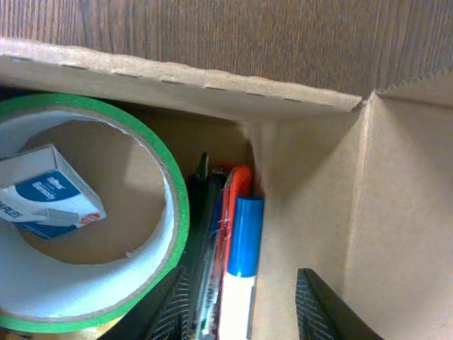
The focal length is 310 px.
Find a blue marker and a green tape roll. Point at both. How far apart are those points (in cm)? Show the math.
Blue marker: at (243, 261), depth ≈ 14.7 cm
Green tape roll: at (29, 103), depth ≈ 10.3 cm
Offset in the image plane ≈ 9.8 cm
Depth offset = 14.7 - 10.3 = 4.4 cm
Straight-line distance = √(offset in the image plane² + depth offset²) = √(9.8² + 4.4²) = 10.7 cm
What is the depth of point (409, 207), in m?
0.094
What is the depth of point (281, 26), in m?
0.178
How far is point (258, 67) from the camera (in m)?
0.177
